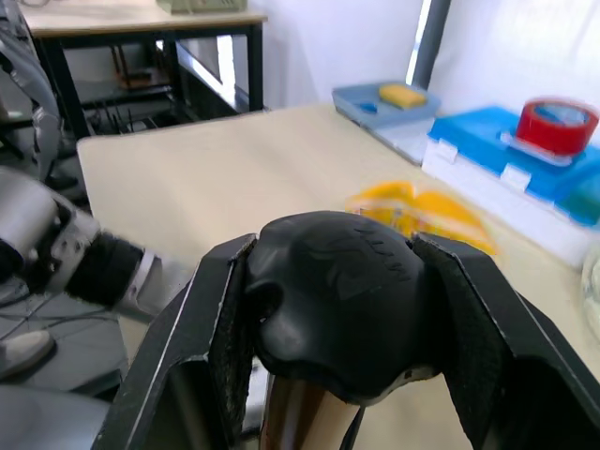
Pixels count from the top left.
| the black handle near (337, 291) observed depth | 7.0 cm |
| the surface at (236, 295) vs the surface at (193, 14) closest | The surface at (236, 295) |
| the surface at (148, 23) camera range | 116.7 cm |
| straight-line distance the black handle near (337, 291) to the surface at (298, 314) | 0.9 cm |
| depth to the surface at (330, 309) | 6.8 cm |
